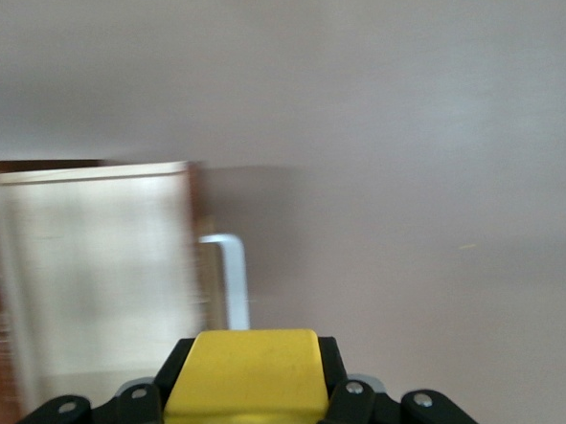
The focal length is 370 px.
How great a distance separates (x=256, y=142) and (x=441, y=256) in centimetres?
30.2

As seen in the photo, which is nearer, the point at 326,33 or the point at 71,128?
the point at 326,33

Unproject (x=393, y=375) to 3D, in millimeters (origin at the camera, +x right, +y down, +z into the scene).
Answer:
(165, 246, 548)

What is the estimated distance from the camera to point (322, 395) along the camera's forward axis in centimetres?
10.9

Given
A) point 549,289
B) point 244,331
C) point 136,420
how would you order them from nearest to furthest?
1. point 136,420
2. point 244,331
3. point 549,289

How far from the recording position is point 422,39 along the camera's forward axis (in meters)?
0.48

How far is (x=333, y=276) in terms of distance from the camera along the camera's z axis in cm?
53.2

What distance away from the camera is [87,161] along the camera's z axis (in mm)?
534

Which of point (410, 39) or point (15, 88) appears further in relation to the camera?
point (15, 88)

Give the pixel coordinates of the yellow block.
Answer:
(245, 372)

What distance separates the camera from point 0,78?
524mm

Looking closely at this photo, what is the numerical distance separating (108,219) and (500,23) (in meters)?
0.52

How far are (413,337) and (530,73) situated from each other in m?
0.39

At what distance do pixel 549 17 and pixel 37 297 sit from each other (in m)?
0.69

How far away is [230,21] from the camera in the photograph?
1.609ft

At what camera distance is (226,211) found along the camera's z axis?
20.85 inches

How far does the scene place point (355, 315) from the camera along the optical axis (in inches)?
21.21

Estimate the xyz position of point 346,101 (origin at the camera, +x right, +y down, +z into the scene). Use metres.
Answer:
(0.084, -0.146, 0.495)
